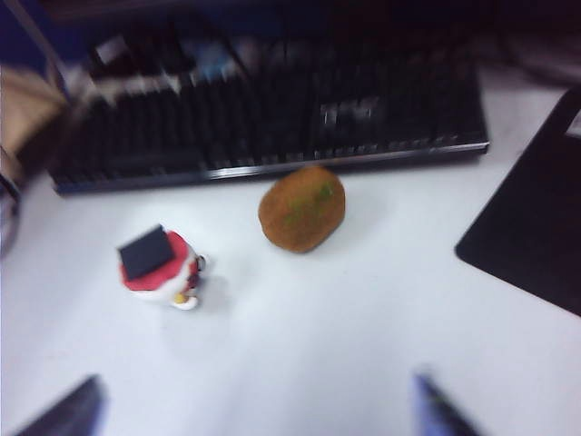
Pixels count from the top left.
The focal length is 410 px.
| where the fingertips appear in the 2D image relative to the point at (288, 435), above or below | above |
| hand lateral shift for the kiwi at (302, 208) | right: 1.0 cm |
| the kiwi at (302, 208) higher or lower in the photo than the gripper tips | higher |
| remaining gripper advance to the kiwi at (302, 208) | 19.2 cm |
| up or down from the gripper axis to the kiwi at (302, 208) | down |
